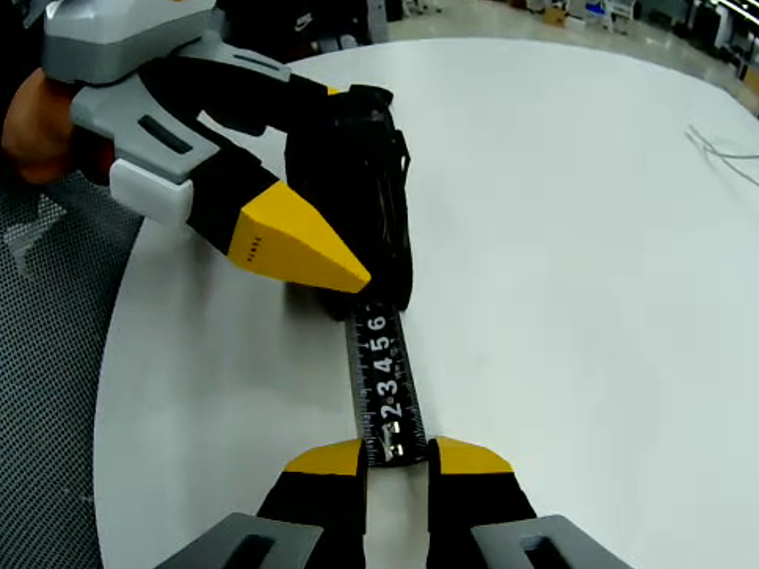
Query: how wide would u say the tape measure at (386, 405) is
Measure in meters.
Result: 0.024 meters
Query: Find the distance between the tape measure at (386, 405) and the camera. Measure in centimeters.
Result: 11.6 centimeters
